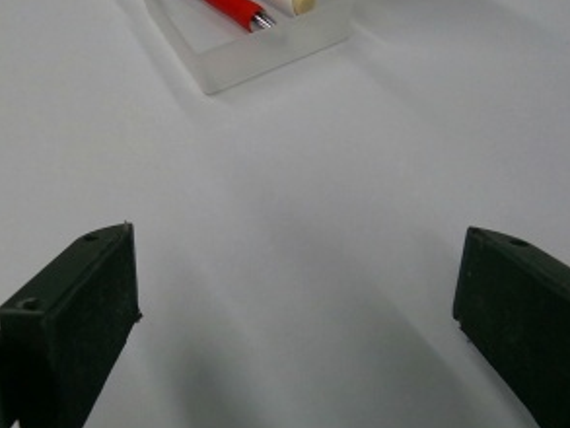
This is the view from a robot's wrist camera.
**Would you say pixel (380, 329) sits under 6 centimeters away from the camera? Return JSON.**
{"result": false}

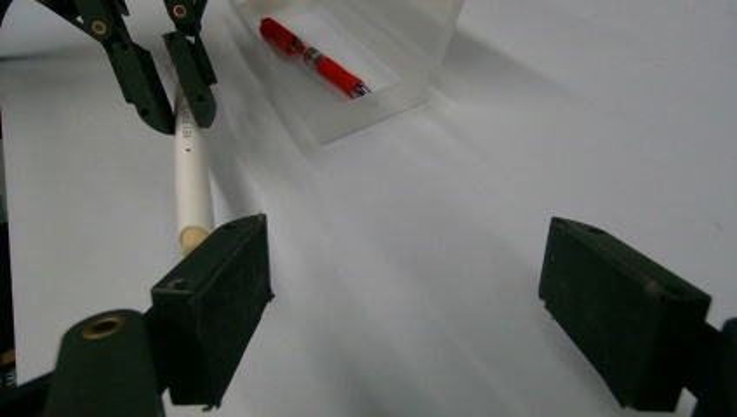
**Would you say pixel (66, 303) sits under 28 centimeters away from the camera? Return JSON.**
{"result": true}

